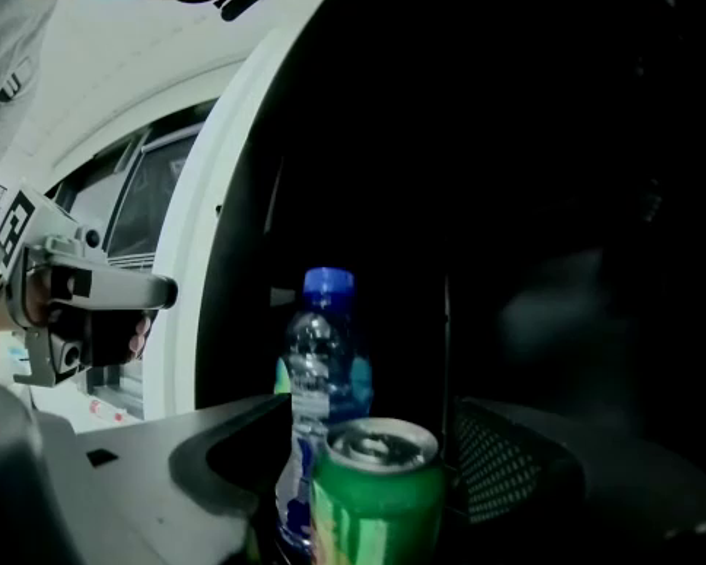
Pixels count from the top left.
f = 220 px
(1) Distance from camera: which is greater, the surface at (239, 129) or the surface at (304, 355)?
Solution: The surface at (239, 129)
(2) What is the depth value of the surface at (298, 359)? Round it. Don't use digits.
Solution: Fourteen centimetres
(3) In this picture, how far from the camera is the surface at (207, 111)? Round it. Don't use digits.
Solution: One hundred three centimetres
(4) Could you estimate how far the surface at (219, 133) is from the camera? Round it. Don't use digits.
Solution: Sixty centimetres
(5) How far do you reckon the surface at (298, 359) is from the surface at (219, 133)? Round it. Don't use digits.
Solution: Eighty-one centimetres
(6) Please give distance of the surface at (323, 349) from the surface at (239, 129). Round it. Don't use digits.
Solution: Eighty-one centimetres
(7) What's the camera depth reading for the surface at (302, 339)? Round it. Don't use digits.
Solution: Fourteen centimetres
